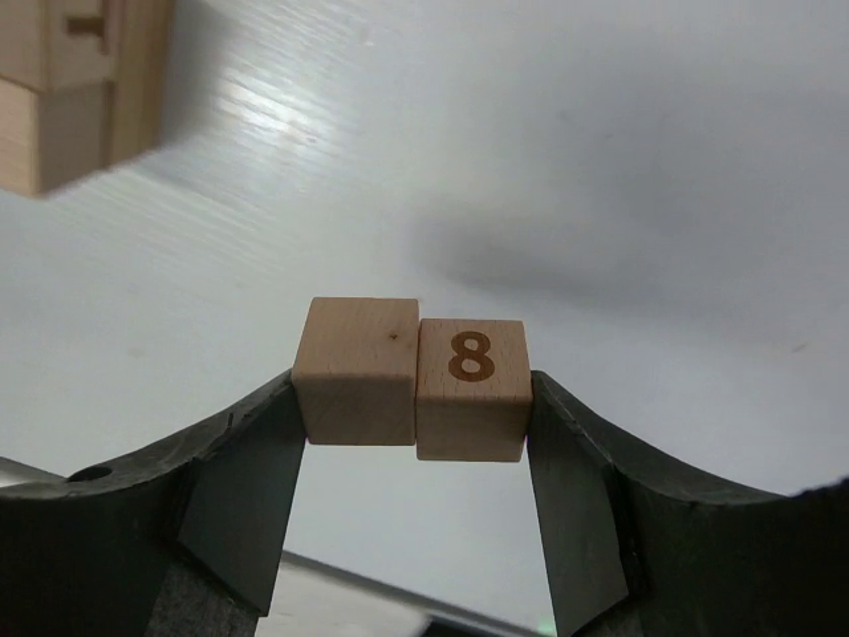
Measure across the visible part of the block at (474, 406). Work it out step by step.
Real span ≈ 4.0 cm
Edge pixels: (473, 461), (476, 320)
Span in the image = sqrt((476 - 473)^2 + (461 - 320)^2) = 141 px
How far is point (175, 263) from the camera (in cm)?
21.6
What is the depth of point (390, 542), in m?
0.305
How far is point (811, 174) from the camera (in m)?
0.185
